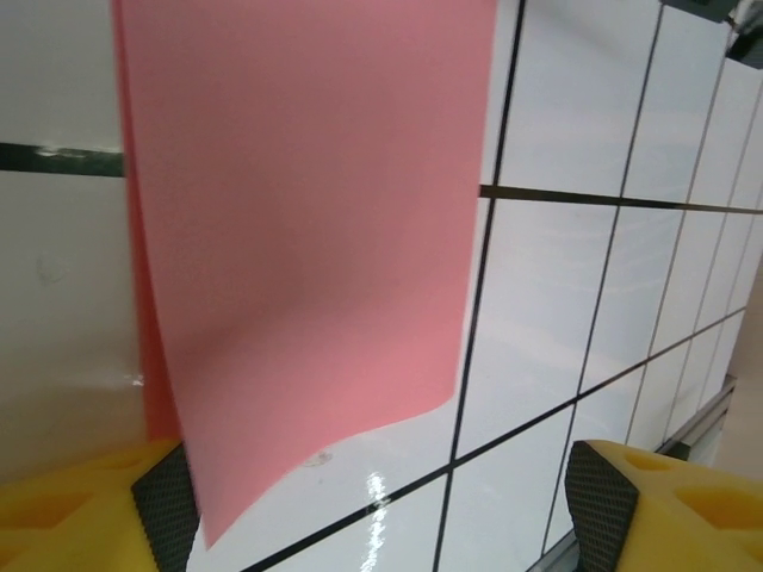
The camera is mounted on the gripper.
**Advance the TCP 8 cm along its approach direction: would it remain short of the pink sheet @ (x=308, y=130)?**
no

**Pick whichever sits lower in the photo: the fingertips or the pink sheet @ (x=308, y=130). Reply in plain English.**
The fingertips are lower in the photo.

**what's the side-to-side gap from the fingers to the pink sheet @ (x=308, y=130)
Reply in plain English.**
The left-right offset of the pink sheet @ (x=308, y=130) with respect to the end effector is 1.7 cm to the left.

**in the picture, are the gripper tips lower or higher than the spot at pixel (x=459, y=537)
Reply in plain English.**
In the picture, the gripper tips appear higher than the spot at pixel (x=459, y=537).

